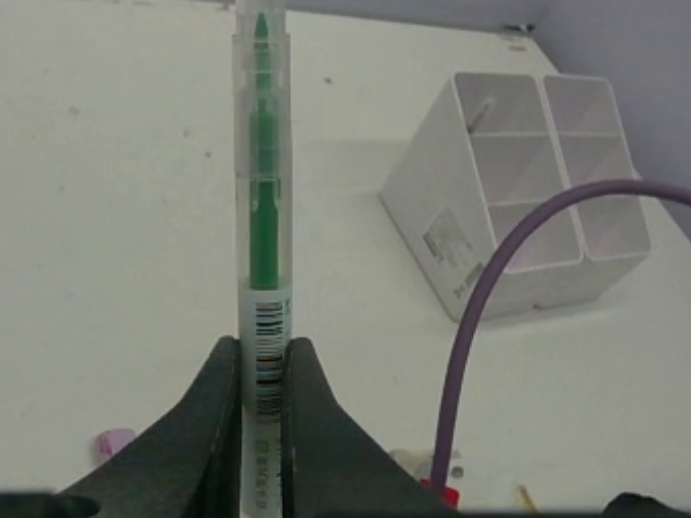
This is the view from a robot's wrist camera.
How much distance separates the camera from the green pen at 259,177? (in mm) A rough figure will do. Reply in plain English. It's roughly 133 millimetres from the lens.
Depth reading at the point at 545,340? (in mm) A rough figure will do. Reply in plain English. It's about 670 millimetres away.
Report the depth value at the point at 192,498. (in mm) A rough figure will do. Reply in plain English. It's 81 millimetres away.
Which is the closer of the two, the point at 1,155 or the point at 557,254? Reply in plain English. The point at 1,155 is closer to the camera.
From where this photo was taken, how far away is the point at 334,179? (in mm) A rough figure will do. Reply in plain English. Depth: 682 millimetres.
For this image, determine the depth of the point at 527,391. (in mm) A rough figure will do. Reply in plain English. 620 millimetres, roughly.
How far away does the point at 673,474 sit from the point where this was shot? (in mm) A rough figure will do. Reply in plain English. Roughly 632 millimetres.
